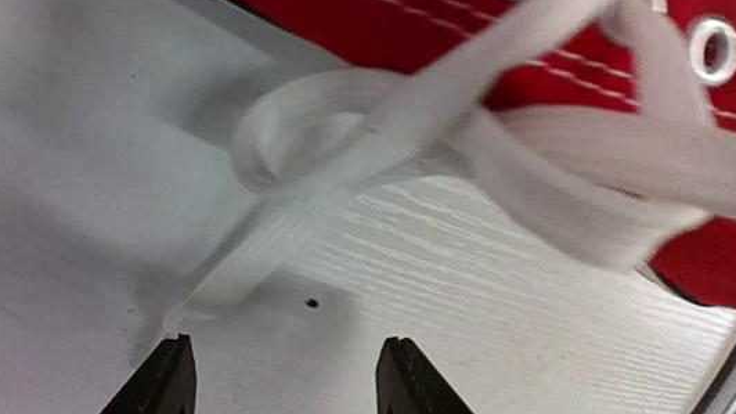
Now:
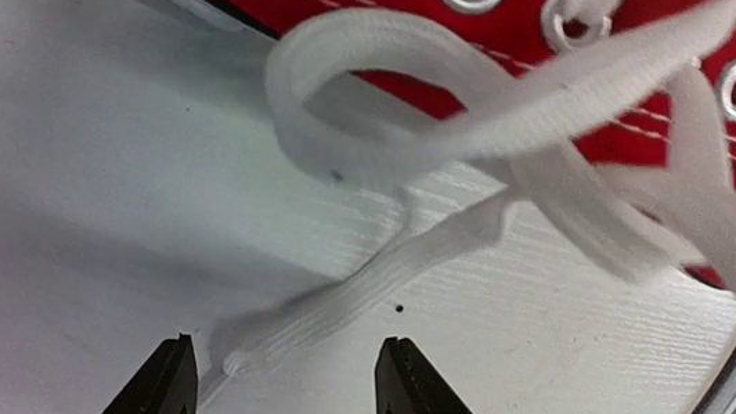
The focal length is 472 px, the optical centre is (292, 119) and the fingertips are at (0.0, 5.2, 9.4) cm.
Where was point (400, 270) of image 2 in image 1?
[347, 263]
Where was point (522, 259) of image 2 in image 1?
[480, 262]
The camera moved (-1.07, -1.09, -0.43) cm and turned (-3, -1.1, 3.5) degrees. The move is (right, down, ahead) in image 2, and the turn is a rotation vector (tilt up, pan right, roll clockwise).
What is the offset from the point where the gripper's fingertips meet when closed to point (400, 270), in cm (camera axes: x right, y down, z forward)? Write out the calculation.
Match in image 1: (347, 263)
Lens distortion: too large to triangulate
Depth: about 11.5 cm
Right of the camera: about 2.8 cm
Down from the camera: about 3.9 cm
Offset = (right, down, depth) - fingertips = (2.8, 3.9, 11.5) - (0.0, 5.2, 9.4) = (2.8, -1.3, 2.1) cm
Would the fingertips close on that exact spot? no
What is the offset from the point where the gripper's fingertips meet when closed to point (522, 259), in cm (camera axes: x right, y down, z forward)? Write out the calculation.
Match in image 1: (480, 262)
Lens distortion: too large to triangulate
Depth: about 11.6 cm
Right of the camera: about 6.4 cm
Down from the camera: about 3.9 cm
Offset = (right, down, depth) - fingertips = (6.4, 3.9, 11.6) - (0.0, 5.2, 9.4) = (6.4, -1.3, 2.2) cm
Would the fingertips close on that exact spot? no
